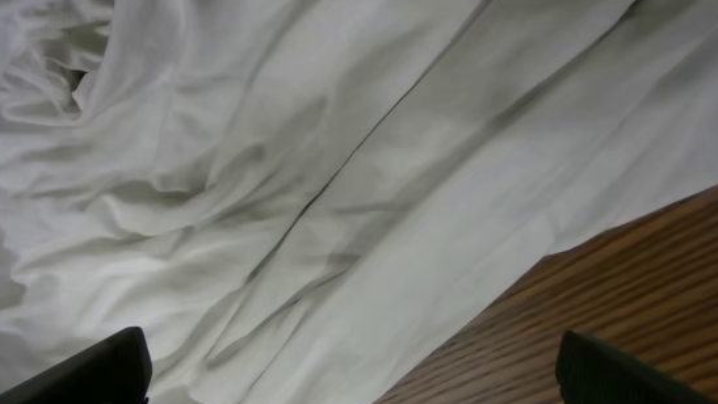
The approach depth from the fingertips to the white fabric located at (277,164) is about 0.12m.
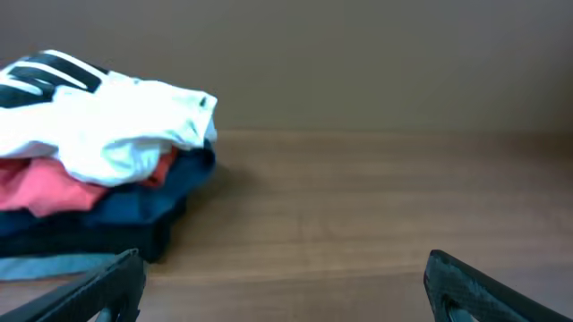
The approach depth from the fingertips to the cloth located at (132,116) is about 0.20m.
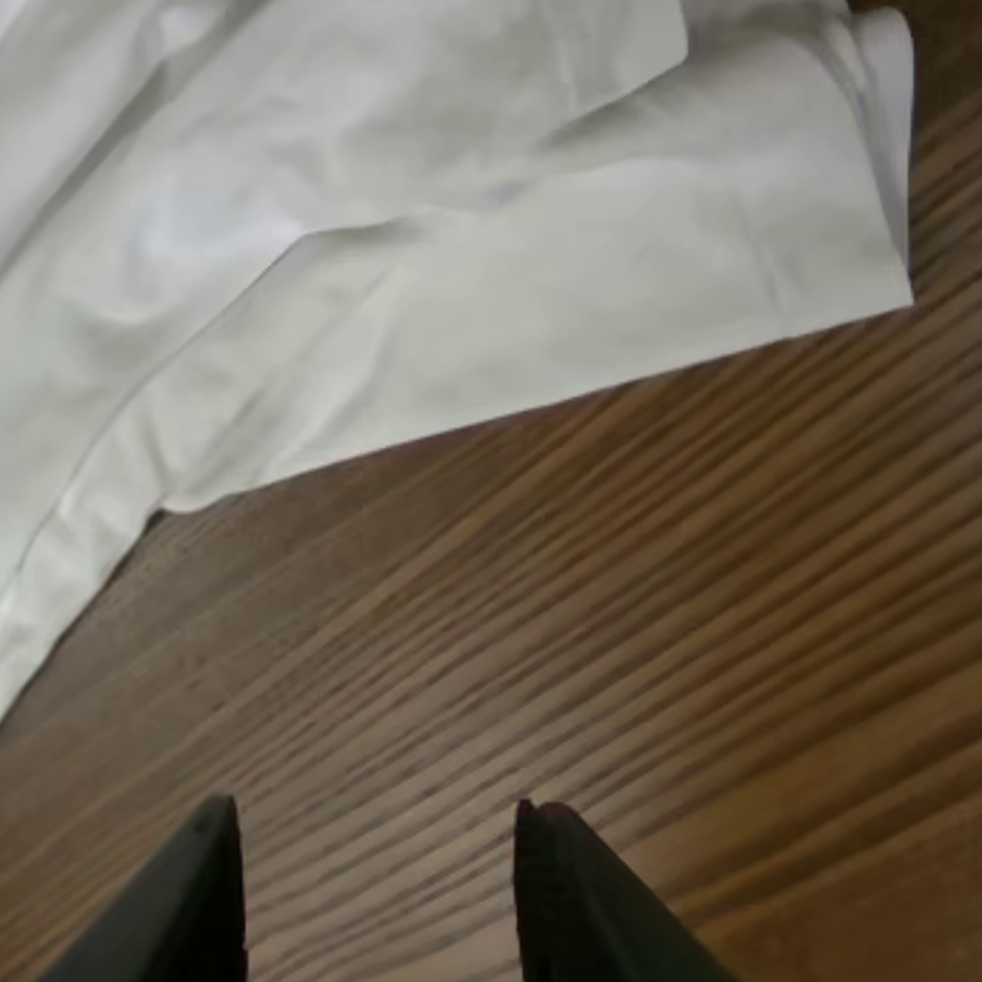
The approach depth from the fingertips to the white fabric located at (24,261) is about 0.15m.
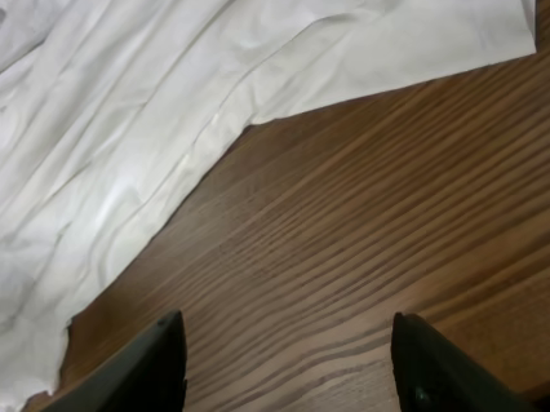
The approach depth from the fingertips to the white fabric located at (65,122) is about 0.24m.
